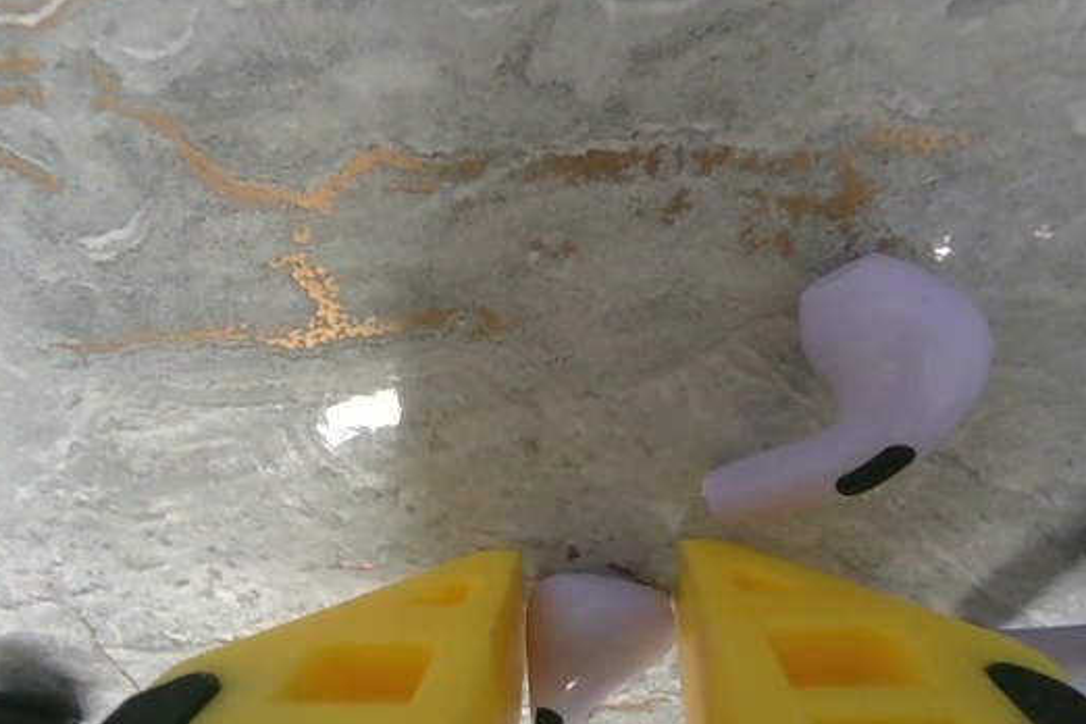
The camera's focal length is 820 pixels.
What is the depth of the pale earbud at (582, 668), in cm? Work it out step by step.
Real span: about 1.3 cm
Endpoints: (529, 668), (645, 668)
Span in the image = 645 - 529 = 116 px
Depth = focal length * real span / span in the image = 820 * 1.3 / 116 = 9.2 cm
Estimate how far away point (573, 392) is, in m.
0.084
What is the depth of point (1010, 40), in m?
0.066
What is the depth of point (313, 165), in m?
0.076
